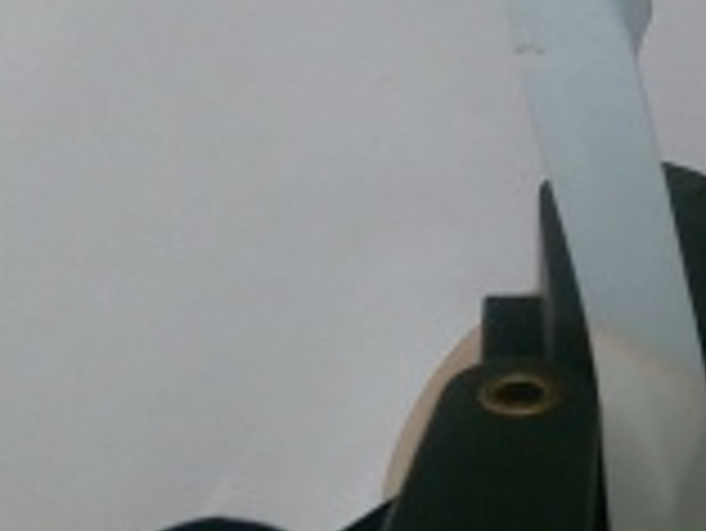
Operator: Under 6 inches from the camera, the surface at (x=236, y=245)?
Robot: No.
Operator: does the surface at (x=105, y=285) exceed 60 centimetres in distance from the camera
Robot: No.
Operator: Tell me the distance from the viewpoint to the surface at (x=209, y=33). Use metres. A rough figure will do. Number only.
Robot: 0.27
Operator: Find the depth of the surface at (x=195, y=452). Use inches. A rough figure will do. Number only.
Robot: 9
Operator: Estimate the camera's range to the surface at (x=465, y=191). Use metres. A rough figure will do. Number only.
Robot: 0.26
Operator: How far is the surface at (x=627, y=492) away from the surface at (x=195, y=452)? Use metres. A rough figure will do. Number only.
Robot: 0.17
